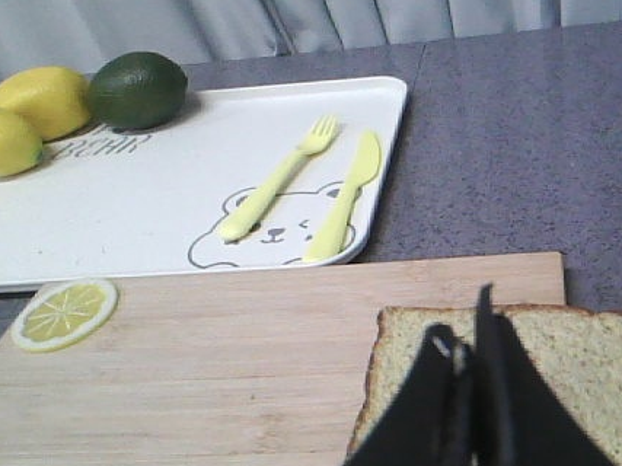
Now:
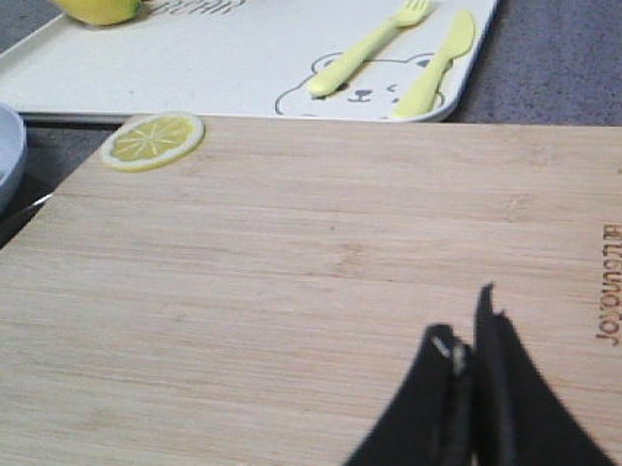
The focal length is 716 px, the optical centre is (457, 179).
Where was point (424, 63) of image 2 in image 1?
[334, 193]
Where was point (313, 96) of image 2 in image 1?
[226, 241]
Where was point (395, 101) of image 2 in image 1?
[308, 238]
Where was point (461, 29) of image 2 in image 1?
[367, 153]
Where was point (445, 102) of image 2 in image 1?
[356, 236]
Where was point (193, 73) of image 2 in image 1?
[102, 224]
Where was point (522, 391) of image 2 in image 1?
on the gripper
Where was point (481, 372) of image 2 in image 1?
on the gripper
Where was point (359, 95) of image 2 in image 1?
[271, 235]
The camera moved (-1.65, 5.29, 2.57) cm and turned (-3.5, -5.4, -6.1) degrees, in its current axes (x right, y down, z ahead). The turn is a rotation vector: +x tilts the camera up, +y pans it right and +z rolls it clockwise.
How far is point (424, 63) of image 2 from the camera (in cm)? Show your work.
In image 1: (334, 193)
Lens distortion: small
Without the rotation = (334, 193) rotated by (3.5, 5.4, 6.1) degrees = (404, 140)
Parallax in y = 140 − 63 = 77 px
Pixels from centre = 140 − 179 = -39 px
Depth = (focal length × move down − pixels from centre × move ahead) ÷ parallax = (716 × 5.29 − (-39) × 2.57) ÷ 77 = (3787.64 − (-100.23)) ÷ 77 = 3887.87 ÷ 77 = 50.5 cm
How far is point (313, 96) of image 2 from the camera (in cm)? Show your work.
In image 1: (226, 241)
Lens distortion: small
Without the rotation = (226, 241) rotated by (3.5, 5.4, 6.1) degrees = (296, 175)
Parallax in y = 175 − 96 = 79 px
Pixels from centre = 175 − 179 = -4 px
Depth = (focal length × move down − pixels from centre × move ahead) ÷ parallax = (716 × 5.29 − (-4) × 2.57) ÷ 79 = (3787.64 − (-10.28)) ÷ 79 = 3797.92 ÷ 79 = 48.1 cm
